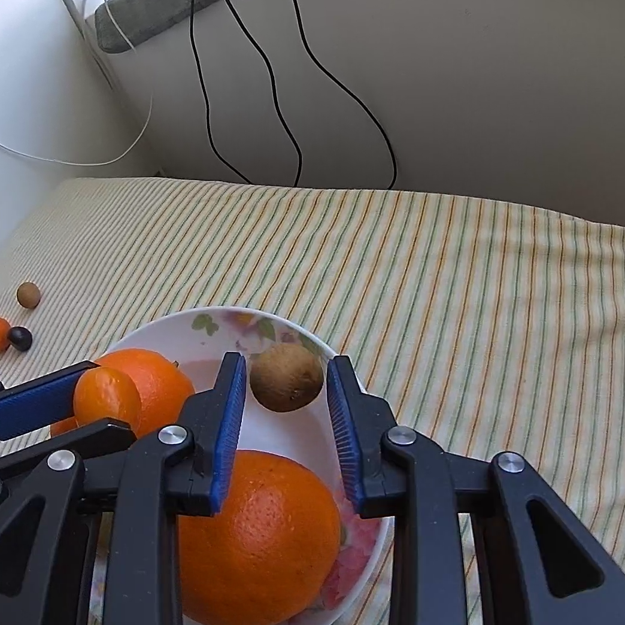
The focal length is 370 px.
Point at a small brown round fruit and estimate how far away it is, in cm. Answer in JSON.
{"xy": [285, 373], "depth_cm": 10.7}
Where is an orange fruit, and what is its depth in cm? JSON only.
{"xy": [255, 563], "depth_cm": 7.7}
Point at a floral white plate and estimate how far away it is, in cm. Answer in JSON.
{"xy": [191, 338], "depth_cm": 18.5}
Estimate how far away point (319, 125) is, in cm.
38.7
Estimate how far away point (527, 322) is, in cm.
15.8
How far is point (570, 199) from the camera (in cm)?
30.2
